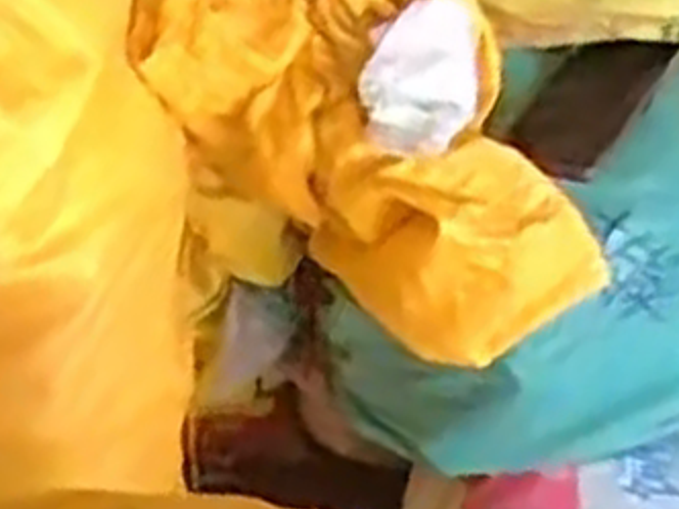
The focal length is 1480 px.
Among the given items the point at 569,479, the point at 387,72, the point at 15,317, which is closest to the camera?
the point at 15,317

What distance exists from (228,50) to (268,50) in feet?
0.113

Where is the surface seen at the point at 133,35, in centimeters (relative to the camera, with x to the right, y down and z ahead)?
(-12.8, -13.6, 92.0)

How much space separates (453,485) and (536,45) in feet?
1.070

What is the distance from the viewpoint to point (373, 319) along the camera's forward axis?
1.002 m

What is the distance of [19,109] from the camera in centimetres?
81.7

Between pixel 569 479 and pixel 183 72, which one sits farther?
pixel 569 479

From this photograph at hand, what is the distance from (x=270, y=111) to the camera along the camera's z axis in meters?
0.967

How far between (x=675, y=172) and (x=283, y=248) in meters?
0.287

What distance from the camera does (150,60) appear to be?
0.909 m

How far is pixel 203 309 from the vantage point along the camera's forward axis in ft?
3.808

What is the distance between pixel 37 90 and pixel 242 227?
11.31 inches

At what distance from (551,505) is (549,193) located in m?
0.254

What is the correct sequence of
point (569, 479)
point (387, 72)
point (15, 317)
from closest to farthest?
point (15, 317), point (387, 72), point (569, 479)

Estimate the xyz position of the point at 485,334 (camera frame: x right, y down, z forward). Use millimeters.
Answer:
(95, 52, 963)

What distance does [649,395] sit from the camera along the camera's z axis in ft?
3.377

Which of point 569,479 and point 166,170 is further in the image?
point 569,479

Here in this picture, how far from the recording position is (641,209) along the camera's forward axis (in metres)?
0.981

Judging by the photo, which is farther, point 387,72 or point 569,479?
point 569,479

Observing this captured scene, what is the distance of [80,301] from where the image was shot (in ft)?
2.944

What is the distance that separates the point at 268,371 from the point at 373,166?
13.18 inches

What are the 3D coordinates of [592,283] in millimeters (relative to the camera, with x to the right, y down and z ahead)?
(164, 19, 964)

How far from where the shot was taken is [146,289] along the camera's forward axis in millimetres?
956
